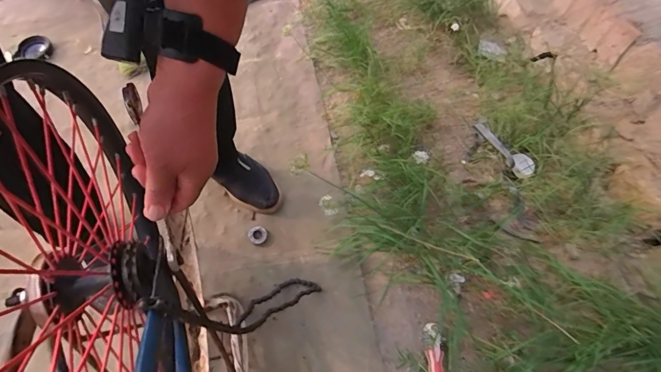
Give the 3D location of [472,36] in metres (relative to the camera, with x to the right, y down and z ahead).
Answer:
(0.397, -0.420, 1.113)

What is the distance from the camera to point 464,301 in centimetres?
81.7

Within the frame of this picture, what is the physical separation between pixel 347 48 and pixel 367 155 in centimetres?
33.3

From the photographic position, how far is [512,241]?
2.866ft

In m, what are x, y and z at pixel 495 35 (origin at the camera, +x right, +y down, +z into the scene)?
(0.492, -0.455, 1.198)

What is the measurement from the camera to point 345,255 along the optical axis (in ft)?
2.725

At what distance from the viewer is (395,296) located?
2.671ft

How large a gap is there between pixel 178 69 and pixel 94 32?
112.1 centimetres

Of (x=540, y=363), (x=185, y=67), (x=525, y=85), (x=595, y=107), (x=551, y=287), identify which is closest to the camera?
(x=185, y=67)

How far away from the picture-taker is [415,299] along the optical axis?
0.810 metres

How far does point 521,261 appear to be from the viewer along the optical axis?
2.784 ft

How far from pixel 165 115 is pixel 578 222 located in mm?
867

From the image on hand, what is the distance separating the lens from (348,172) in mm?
941

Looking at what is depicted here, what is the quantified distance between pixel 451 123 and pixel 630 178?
1.254 feet

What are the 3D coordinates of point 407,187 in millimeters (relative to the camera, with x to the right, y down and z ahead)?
(164, 3, 849)

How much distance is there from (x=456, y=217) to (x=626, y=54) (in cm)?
46.5

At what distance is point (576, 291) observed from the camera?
2.626 feet

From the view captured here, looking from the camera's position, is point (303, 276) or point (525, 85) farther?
point (525, 85)

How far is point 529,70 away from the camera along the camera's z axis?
3.427 feet

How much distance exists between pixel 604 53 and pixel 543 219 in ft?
1.229

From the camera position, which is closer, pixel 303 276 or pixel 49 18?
pixel 303 276

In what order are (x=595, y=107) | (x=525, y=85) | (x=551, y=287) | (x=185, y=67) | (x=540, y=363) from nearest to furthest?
(x=185, y=67)
(x=540, y=363)
(x=551, y=287)
(x=595, y=107)
(x=525, y=85)

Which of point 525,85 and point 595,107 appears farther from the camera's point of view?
point 525,85
